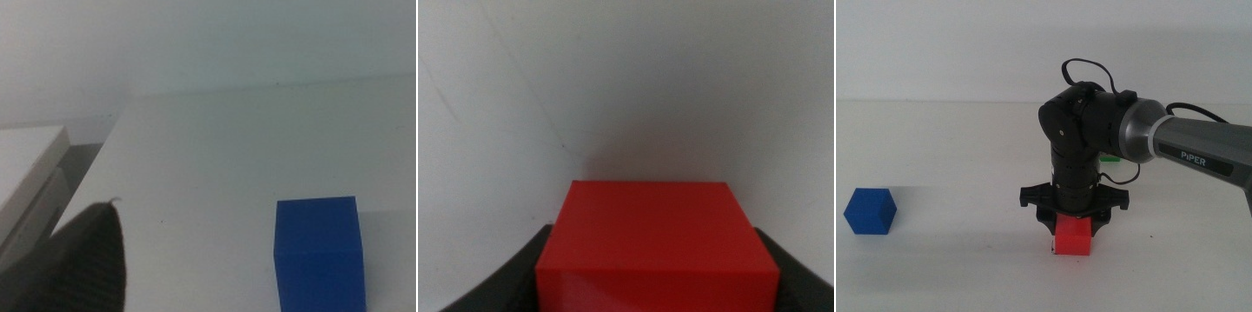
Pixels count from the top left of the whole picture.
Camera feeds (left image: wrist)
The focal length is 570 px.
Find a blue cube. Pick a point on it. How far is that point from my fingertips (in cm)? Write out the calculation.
Where the fingertips would meet: pixel (297, 241), depth ≈ 11.9 cm
Blue cube: pixel (318, 253), depth ≈ 30.8 cm
Forward = object depth - fingertip depth = 30.8 - 11.9 = 18.9 cm
Right of the fingertips ≈ 1.8 cm
Down from the fingertips ≈ 5.5 cm
Straight-line distance = sqrt(forward^2 + right^2 + down^2) = sqrt(18.9^2 + 1.8^2 + 5.5^2) = 19.8 cm
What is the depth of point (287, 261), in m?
0.31
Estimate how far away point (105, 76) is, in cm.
63.4
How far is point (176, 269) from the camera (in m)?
0.39
